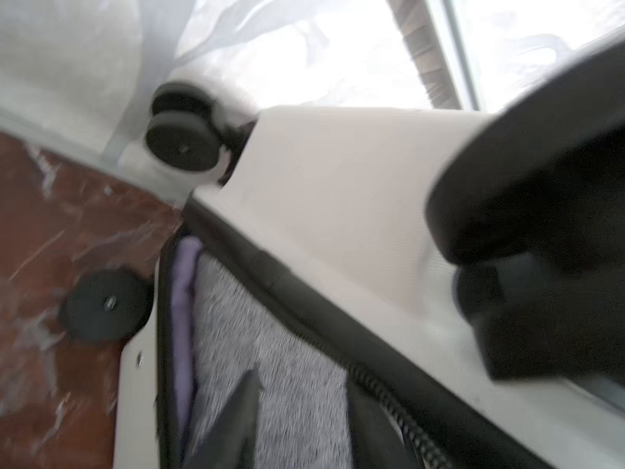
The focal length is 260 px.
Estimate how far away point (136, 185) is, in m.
0.350
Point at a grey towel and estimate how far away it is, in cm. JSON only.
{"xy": [240, 339], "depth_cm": 22.7}
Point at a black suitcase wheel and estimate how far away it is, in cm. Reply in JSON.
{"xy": [105, 311], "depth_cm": 22.3}
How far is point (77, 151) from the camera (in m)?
0.317
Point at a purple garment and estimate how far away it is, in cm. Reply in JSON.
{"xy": [185, 391], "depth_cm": 18.0}
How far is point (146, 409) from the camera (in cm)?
18.6
